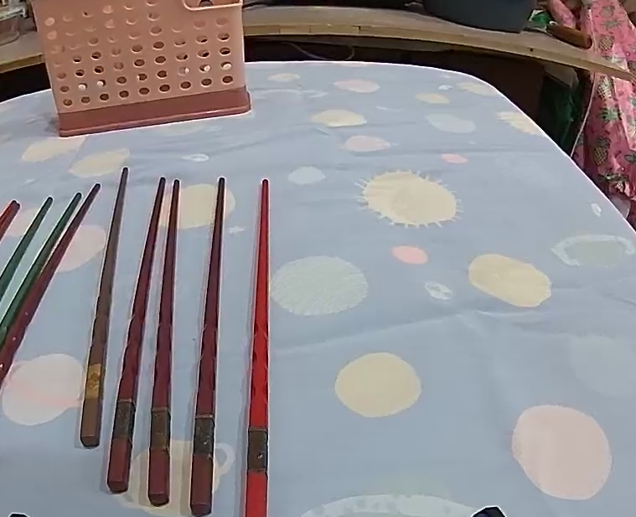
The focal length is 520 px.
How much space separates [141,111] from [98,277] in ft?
0.795

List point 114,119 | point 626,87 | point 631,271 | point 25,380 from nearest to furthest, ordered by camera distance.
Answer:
point 25,380 → point 631,271 → point 114,119 → point 626,87

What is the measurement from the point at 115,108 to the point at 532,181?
1.192ft

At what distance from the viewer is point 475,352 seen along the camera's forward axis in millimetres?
227

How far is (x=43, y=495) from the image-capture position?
160 mm

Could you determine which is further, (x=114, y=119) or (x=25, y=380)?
(x=114, y=119)

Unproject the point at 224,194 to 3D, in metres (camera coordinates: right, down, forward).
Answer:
(-0.059, -0.043, 0.336)

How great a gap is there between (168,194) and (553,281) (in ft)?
0.808

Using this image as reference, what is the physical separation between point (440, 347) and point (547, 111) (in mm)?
904

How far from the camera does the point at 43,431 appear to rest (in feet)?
0.606

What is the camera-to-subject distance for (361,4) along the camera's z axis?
0.904 metres

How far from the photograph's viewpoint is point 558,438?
0.620 feet

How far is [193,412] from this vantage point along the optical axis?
0.646ft

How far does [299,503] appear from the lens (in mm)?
165

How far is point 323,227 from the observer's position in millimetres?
306

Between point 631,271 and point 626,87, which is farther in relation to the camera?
point 626,87

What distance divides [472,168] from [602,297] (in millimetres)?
151

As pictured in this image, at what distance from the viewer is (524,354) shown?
227mm

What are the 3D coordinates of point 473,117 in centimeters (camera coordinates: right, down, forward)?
(15.1, -14.2, 48.1)

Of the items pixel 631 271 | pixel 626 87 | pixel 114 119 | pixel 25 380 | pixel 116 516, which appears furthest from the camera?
pixel 626 87

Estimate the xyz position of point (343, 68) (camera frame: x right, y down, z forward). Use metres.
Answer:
(0.036, -0.234, 0.606)

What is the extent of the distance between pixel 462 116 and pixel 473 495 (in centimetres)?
39.4
